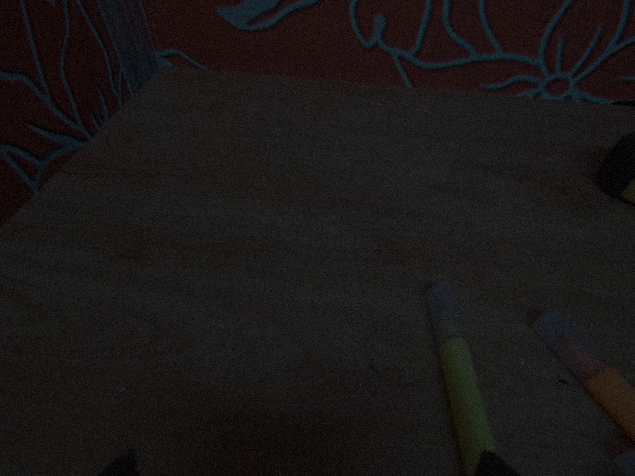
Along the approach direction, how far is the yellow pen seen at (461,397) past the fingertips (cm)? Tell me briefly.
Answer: Still 6.0cm.
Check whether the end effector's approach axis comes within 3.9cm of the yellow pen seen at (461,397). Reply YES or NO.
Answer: NO
